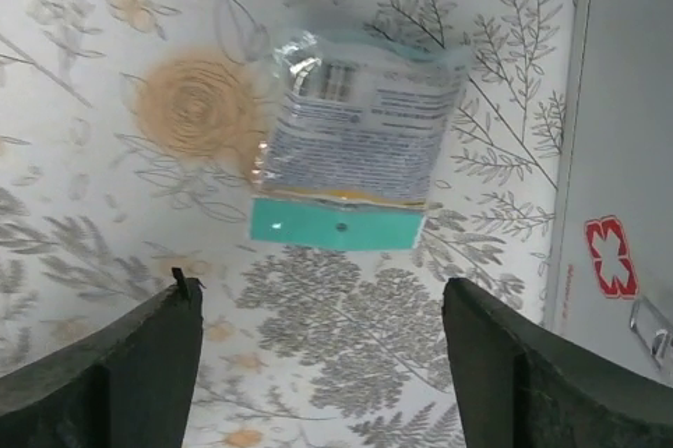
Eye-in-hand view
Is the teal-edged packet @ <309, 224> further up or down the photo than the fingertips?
up

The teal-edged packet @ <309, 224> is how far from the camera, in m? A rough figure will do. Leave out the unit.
0.26

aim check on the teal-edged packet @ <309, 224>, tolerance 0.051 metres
no

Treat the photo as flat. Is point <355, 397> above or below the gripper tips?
below

